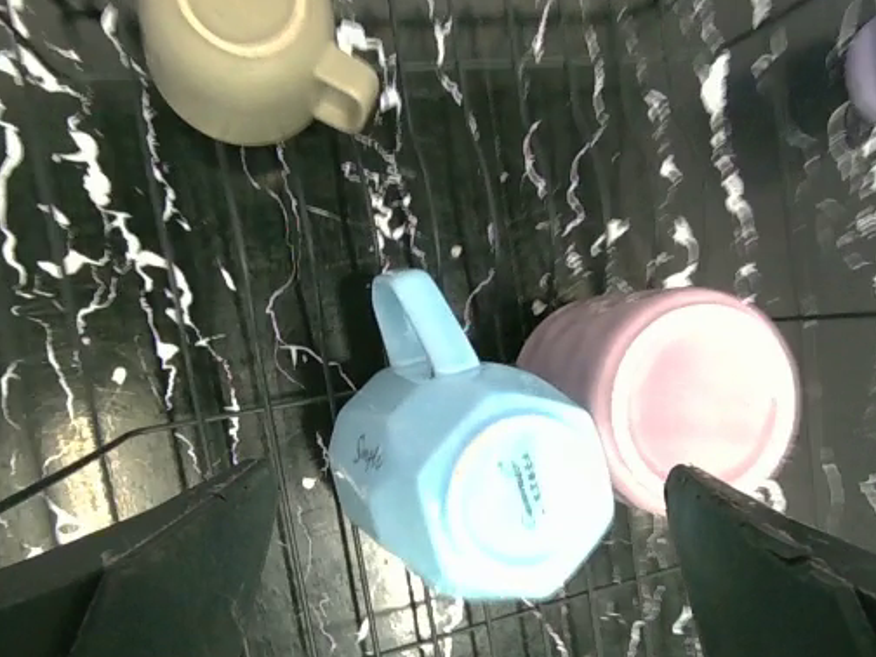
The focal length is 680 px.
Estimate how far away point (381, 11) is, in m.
0.300
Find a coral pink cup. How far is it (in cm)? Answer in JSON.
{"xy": [682, 374], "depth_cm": 23.4}
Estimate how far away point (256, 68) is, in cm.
21.8
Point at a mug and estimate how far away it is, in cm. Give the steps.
Pixel: (245, 61)
Edge pixels: (146, 56), (351, 56)
Span in pixels = 351 - 146 = 205 px
Real span ≈ 6.8 cm
Distance from the camera = focal length × real span / span in pixels = 680 × 6.8 / 205 = 22.6 cm
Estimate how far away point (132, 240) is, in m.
0.276
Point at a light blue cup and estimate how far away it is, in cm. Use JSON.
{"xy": [466, 463], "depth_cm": 18.6}
